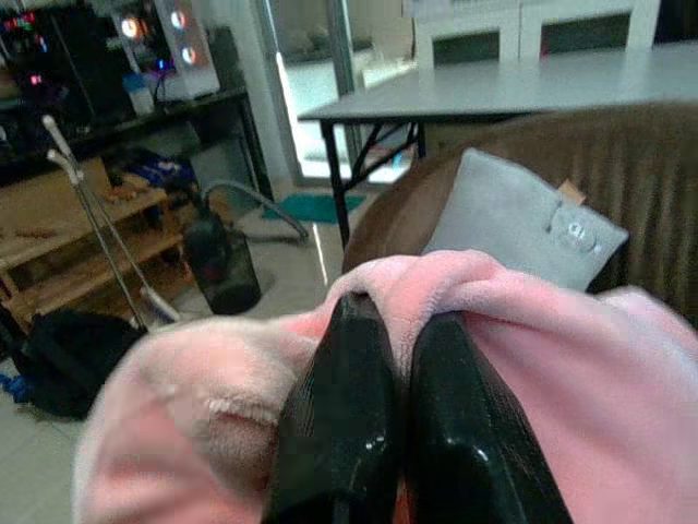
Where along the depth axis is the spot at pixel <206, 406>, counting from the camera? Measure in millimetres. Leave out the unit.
73
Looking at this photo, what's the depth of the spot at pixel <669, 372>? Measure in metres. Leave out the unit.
0.098
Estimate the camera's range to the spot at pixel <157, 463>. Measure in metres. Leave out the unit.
0.086
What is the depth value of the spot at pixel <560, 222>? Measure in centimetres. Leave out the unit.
62.4
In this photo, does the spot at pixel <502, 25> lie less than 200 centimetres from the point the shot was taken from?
yes
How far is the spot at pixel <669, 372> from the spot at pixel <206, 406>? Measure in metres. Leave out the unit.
0.098
